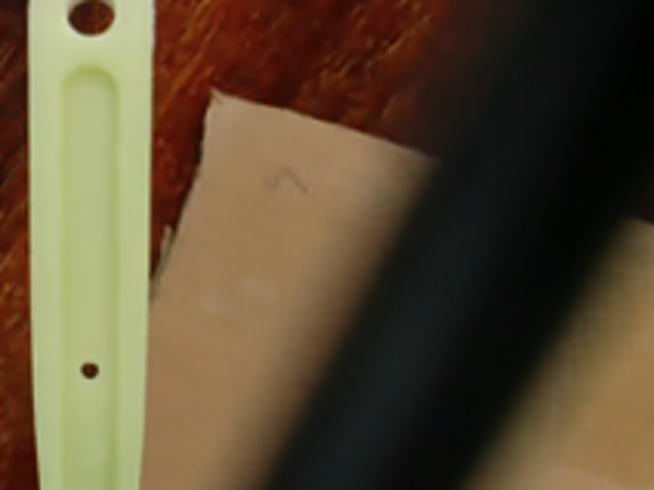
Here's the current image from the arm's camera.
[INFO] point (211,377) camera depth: 0.354 metres.
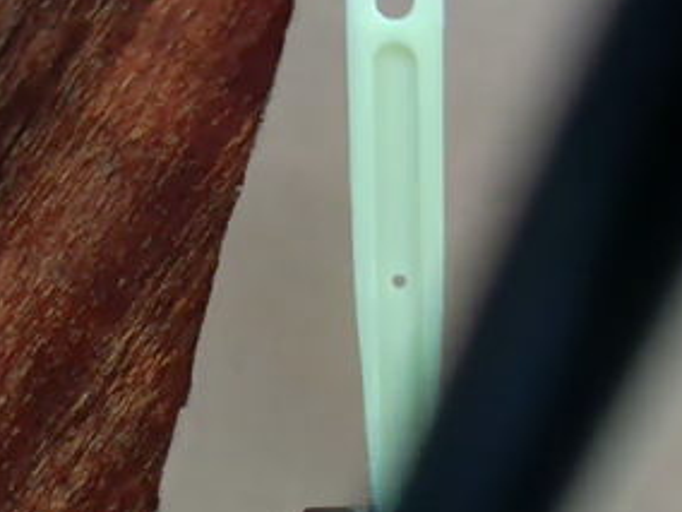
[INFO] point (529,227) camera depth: 0.348 metres.
